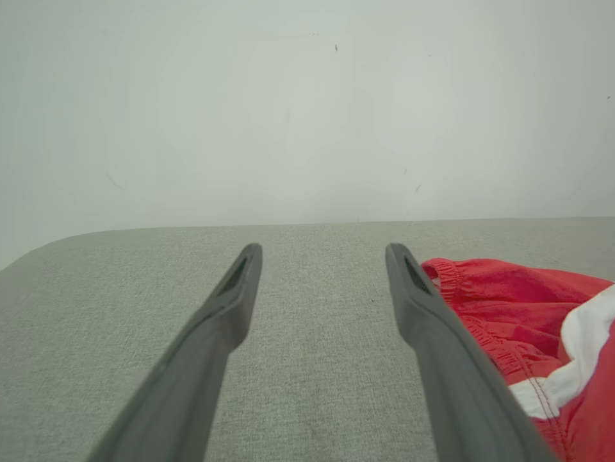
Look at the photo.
The depth of the surface at [65, 84] is 48.2 cm.
The depth of the garment near [602, 346] is 17.3 cm.
The depth of the surface at [118, 261] is 35.6 cm.
